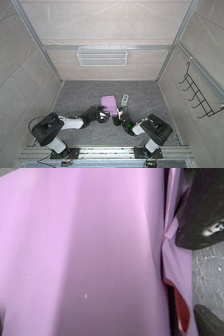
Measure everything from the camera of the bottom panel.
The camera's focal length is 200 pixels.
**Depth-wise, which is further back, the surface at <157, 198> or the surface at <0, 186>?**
The surface at <0, 186>

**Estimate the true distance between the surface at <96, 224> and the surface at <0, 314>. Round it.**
0.07 metres

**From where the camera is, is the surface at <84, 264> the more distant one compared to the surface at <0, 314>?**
No

